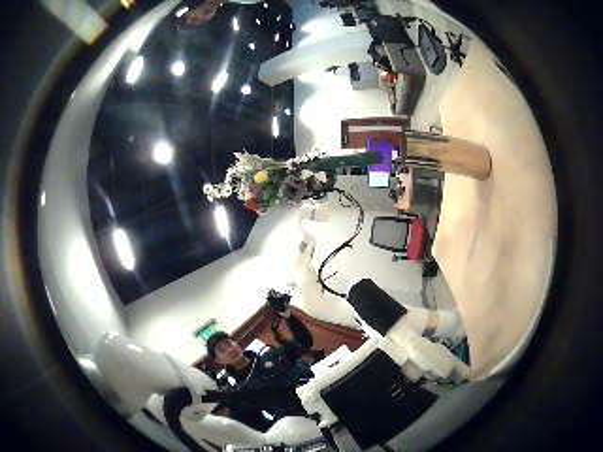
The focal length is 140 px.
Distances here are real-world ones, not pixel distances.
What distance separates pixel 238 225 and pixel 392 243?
316.0cm

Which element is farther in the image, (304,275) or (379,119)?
(379,119)

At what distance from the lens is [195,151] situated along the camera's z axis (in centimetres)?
205.1

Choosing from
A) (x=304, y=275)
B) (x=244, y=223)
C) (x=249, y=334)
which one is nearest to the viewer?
(x=304, y=275)

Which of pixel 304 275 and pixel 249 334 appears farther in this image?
pixel 249 334

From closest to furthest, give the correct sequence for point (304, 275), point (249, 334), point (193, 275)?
point (304, 275) < point (249, 334) < point (193, 275)

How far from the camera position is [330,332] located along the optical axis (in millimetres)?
1586

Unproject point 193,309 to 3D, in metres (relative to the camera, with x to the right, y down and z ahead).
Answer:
(-1.662, 1.405, 1.759)

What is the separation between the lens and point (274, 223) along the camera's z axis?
338.0 cm

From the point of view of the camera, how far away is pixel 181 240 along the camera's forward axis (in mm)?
2247

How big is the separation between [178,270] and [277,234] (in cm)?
229.7

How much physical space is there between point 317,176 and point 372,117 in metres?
3.750

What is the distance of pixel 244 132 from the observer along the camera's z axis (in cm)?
279.6

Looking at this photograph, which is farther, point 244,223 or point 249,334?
point 244,223

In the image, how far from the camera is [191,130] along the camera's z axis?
1.850m

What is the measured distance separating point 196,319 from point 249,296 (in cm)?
93.8

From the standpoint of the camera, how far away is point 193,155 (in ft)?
6.717

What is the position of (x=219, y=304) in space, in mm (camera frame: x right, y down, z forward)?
(-1245, 1322, 1961)

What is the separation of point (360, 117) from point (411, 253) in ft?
10.914

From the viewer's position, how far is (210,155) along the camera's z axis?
2.317 metres

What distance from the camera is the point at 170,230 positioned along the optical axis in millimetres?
2026

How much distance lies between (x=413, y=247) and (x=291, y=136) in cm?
424.7

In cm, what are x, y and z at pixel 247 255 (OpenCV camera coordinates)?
(-112.3, 75.2, 319.1)
